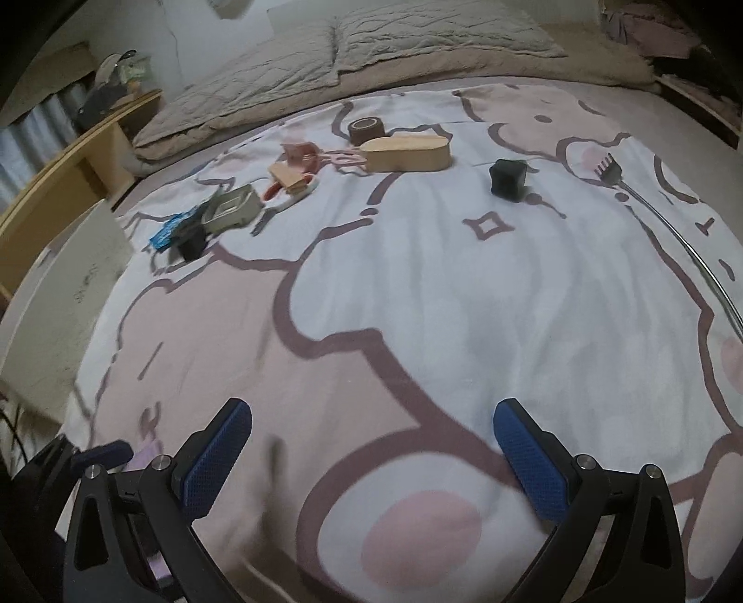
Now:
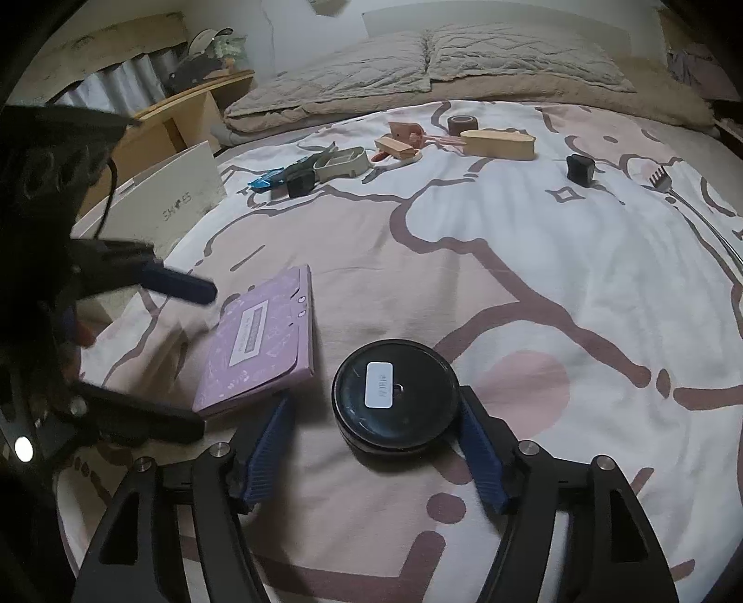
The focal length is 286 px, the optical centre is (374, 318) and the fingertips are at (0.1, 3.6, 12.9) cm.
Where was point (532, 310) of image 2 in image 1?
[436, 436]
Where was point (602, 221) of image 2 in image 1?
[537, 267]
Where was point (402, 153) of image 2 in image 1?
[292, 188]
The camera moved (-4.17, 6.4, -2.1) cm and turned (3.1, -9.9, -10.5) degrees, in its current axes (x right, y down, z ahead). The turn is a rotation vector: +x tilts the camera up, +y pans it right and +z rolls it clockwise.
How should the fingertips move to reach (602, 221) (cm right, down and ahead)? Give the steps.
Same point in image 1: (537, 267)
Lens distortion: too large to triangulate
Estimated depth: about 14.6 cm
Right of the camera: about 16.1 cm
Down from the camera: about -6.9 cm
From the fingertips = (right, down, depth) - fingertips = (16.1, -6.9, 14.6) - (0.1, 3.6, 12.9) = (16.0, -10.5, 1.7) cm
Would closing now pinch that exact spot? no
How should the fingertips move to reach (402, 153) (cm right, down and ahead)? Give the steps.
Same point in image 1: (292, 188)
Lens distortion: too large to triangulate
Estimated depth: about 27.4 cm
Right of the camera: about 3.0 cm
Down from the camera: about -18.0 cm
From the fingertips = (right, down, depth) - fingertips = (3.0, -18.0, 27.4) - (0.1, 3.6, 12.9) = (2.9, -21.6, 14.5) cm
Would closing now pinch that exact spot? no
